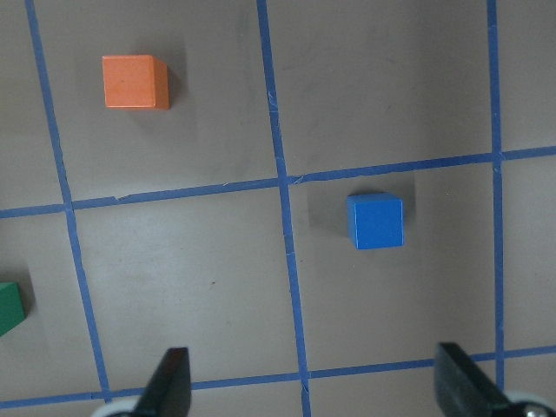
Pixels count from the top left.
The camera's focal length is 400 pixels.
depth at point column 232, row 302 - 19 in
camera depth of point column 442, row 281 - 18 in
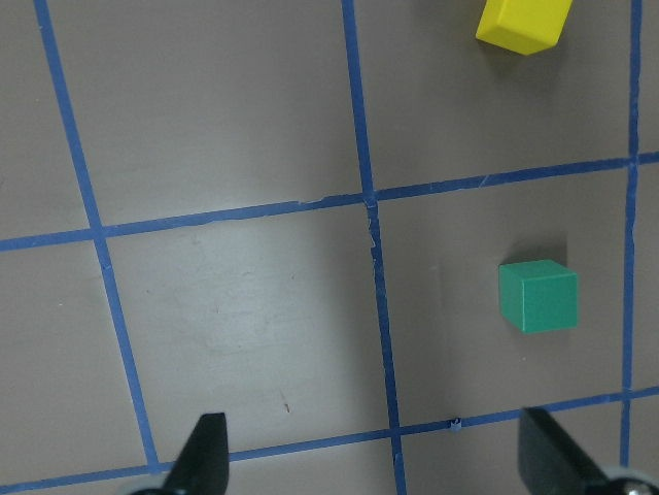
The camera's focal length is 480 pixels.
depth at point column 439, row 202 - 17 in
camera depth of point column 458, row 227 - 17 in
